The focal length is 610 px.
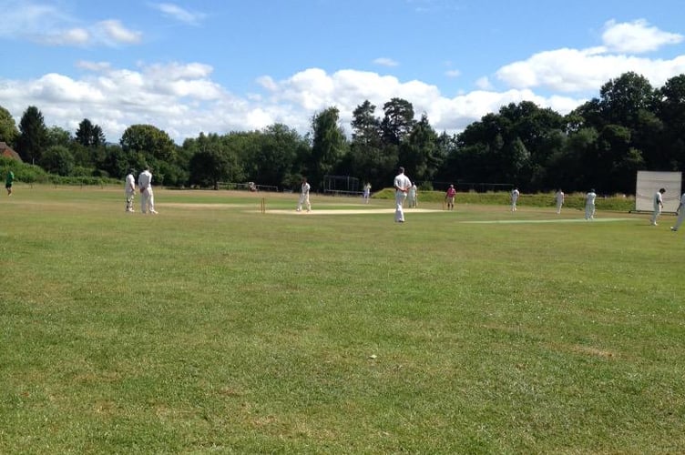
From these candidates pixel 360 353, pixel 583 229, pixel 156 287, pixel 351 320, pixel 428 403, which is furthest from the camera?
pixel 583 229

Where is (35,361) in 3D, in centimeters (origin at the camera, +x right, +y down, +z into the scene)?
(-275, 121, 543)

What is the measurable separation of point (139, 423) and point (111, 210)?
28032 mm

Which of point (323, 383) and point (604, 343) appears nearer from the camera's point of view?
point (323, 383)

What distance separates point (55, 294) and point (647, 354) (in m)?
7.23

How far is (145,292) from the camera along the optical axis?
27.6 feet

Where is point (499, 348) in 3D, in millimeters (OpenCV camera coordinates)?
(1622, 1255, 6246)

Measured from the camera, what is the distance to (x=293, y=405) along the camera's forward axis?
15.3 feet

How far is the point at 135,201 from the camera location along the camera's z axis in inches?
1757

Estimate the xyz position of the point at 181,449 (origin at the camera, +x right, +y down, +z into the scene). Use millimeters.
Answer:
(-1052, 1452, 3961)

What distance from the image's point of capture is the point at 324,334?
21.5 feet

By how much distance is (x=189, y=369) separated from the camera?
536 centimetres

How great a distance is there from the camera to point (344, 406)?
4.67m

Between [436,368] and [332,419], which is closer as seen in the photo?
[332,419]

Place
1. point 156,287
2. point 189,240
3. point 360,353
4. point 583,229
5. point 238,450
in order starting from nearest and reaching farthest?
point 238,450 → point 360,353 → point 156,287 → point 189,240 → point 583,229

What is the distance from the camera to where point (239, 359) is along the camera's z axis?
18.6 ft

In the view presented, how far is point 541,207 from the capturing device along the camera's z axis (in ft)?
216

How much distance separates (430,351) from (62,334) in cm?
380

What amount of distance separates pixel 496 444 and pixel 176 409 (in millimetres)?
2339

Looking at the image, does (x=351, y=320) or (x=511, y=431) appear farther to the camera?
(x=351, y=320)

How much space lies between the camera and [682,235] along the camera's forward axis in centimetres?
2352

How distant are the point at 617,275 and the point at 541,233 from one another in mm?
11181

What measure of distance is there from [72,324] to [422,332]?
12.7 feet
